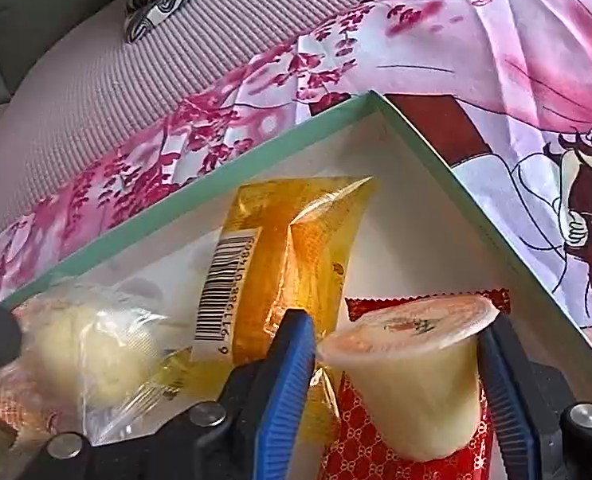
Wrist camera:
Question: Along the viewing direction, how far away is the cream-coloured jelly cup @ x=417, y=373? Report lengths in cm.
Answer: 10.8 centimeters

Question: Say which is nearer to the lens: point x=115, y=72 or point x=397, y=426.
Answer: point x=397, y=426

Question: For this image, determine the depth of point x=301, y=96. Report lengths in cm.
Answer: 31.2 centimeters

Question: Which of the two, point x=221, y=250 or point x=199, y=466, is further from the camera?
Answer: point x=221, y=250

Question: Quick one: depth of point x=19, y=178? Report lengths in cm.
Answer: 45.3 centimeters

